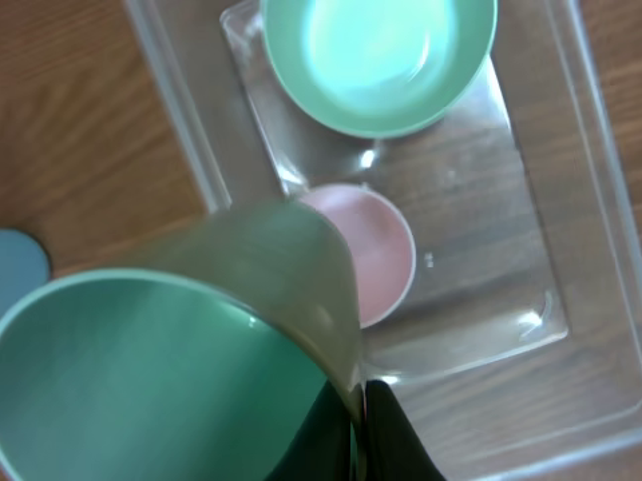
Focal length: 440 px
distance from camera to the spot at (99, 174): 33 cm
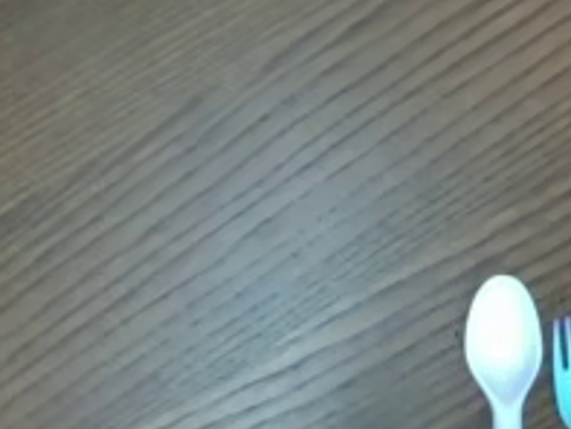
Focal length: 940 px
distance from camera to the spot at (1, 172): 45 cm
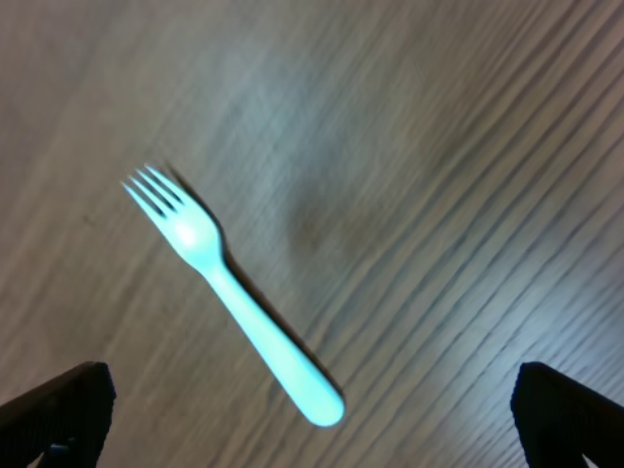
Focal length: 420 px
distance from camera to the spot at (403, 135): 21 cm
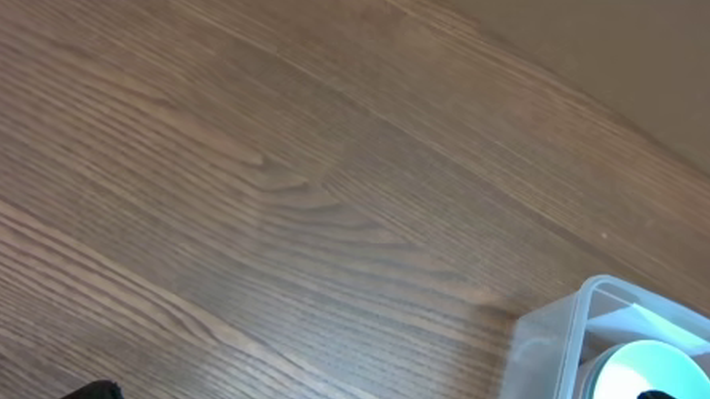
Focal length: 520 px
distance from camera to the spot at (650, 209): 50 cm
